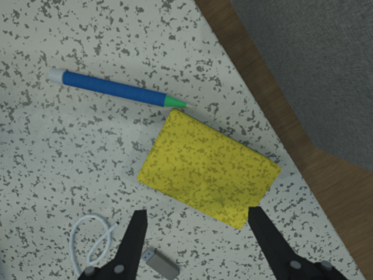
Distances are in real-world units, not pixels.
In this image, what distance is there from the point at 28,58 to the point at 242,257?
293 mm

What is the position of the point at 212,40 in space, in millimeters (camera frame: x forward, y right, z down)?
(187, 22, -87)

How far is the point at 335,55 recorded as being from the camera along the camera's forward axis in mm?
589

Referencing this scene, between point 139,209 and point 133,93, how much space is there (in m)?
0.120

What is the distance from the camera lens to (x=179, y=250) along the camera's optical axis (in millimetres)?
237

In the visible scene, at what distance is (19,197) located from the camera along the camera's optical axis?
0.217 metres

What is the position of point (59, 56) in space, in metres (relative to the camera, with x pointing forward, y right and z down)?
(0.186, -0.114, -0.074)

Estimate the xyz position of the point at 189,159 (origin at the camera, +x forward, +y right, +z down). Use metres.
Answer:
(0.183, 0.002, 0.017)

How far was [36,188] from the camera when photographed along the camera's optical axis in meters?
0.215

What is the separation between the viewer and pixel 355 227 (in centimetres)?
122.7

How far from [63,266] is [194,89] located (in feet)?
0.805

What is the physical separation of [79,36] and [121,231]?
0.646 ft

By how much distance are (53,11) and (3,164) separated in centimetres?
15.6

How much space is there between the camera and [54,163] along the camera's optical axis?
0.209 m

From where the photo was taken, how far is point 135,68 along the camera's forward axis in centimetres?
19.0

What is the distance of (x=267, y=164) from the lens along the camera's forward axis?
0.187m

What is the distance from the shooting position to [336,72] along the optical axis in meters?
0.628
